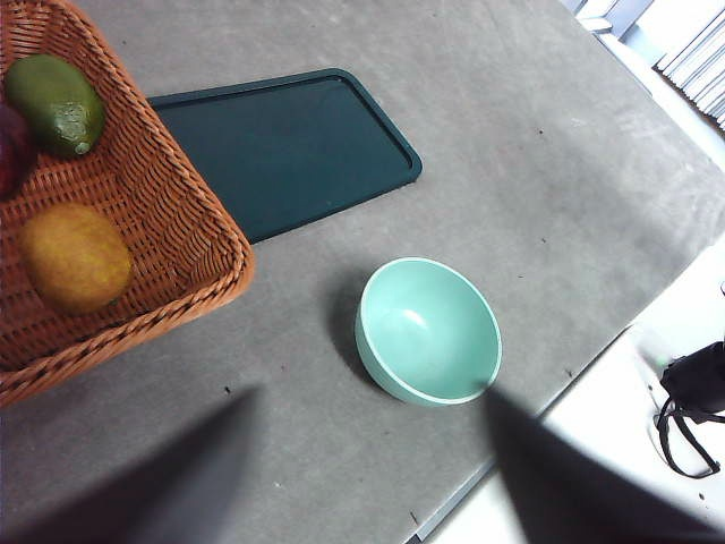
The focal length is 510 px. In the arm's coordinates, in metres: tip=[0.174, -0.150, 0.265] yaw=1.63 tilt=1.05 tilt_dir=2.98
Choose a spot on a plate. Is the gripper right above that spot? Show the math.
Plate: pixel (289, 149)
Where the gripper would land: below the image
Offset right in the image ≈ -0.002 m
Offset up in the image ≈ 0.345 m
Image right, in the arm's axes = (cos(yaw), sin(yaw)) = (cos(1.63), sin(1.63)) = (-0.059, 0.998)
Image up, in the arm's axes = (-sin(yaw), cos(yaw)) = (-0.998, -0.059)
Move = offset right × image right + offset up × image up = -0.002 × (-0.059, 0.998) + 0.345 × (-0.998, -0.059) = (-0.344, -0.022) m
Goal = tip + move = (0.174, -0.150) + (-0.344, -0.022) = (-0.170, -0.172) m
Length of the move = √((-0.344)² + (-0.022)²) = 0.345 m
Lined up (within 0.02 m)? 0.345 ≥ 0.02, so no
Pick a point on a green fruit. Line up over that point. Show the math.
Green fruit: pixel (54, 104)
Where the gripper would land: below the image
Offset right in the image ≈ -0.168 m
Offset up in the image ≈ 0.253 m
Image right, in the arm's axes = (cos(yaw), sin(yaw)) = (cos(1.63), sin(1.63)) = (-0.059, 0.998)
Image up, in the arm's axes = (-sin(yaw), cos(yaw)) = (-0.998, -0.059)
Move = offset right × image right + offset up × image up = -0.168 × (-0.059, 0.998) + 0.253 × (-0.998, -0.059) = (-0.243, -0.183) m
Goal = tip + move = (0.174, -0.150) + (-0.243, -0.183) = (-0.069, -0.333) m
Length of the move = √((-0.243)² + (-0.183)²) = 0.304 m
Lined up before moving (within 0.02 m)? 0.304 ≥ 0.02, so no
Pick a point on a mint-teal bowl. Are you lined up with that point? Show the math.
Mint-teal bowl: pixel (431, 331)
Where the gripper would land: below the image
Offset right in the image ≈ 0.141 m
Offset up in the image ≈ 0.177 m
Image right, in the arm's axes = (cos(yaw), sin(yaw)) = (cos(1.63), sin(1.63)) = (-0.059, 0.998)
Image up, in the arm's axes = (-sin(yaw), cos(yaw)) = (-0.998, -0.059)
Move = offset right × image right + offset up × image up = 0.141 × (-0.059, 0.998) + 0.177 × (-0.998, -0.059) = (-0.185, 0.130) m
Goal = tip + move = (0.174, -0.150) + (-0.185, 0.130) = (-0.011, -0.020) m
Length of the move = √((-0.185)² + 0.130²) = 0.226 m
Lined up (within 0.02 m)? 0.226 ≥ 0.02, so no
